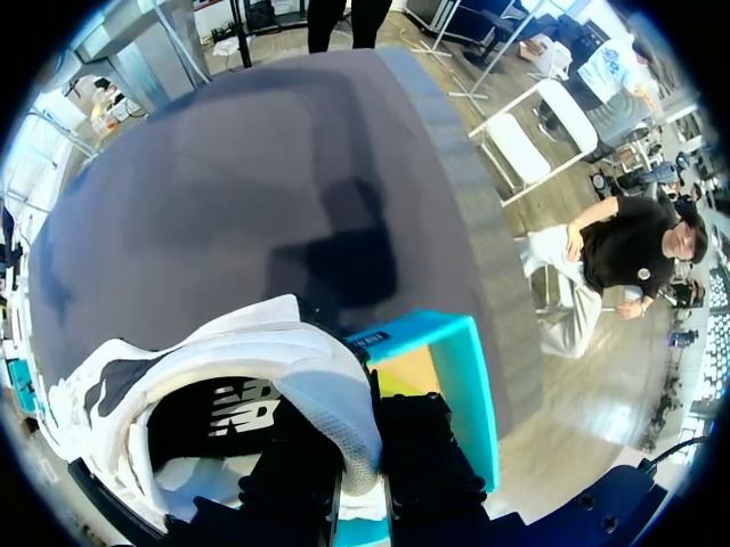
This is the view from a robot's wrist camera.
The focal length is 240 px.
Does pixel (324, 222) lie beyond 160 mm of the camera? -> yes
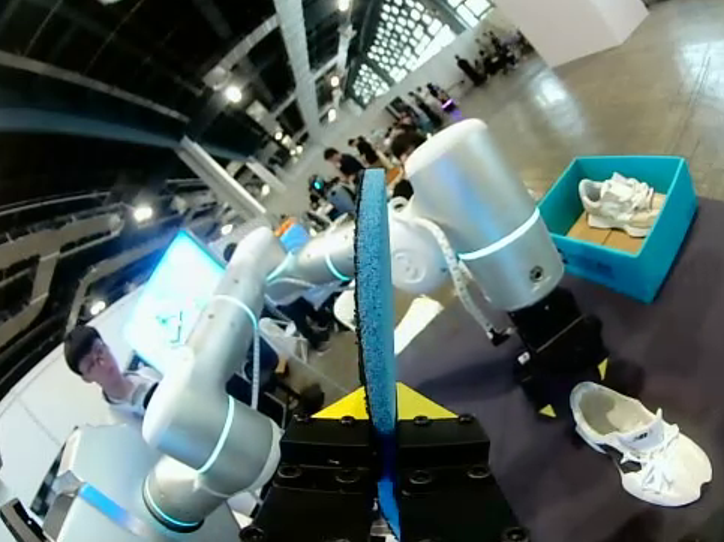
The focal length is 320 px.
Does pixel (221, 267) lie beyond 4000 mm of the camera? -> no
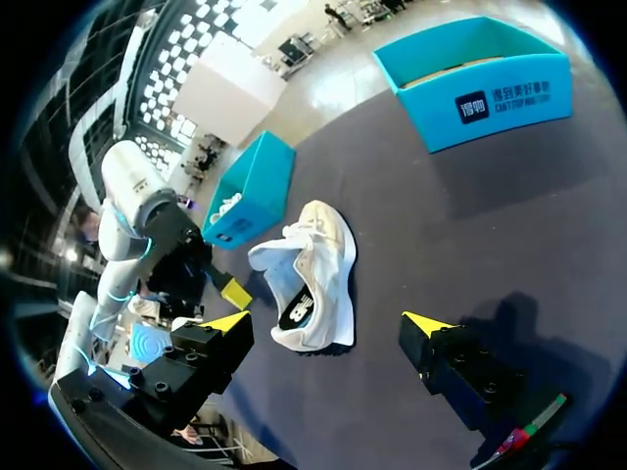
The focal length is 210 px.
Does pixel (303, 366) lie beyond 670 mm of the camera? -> no
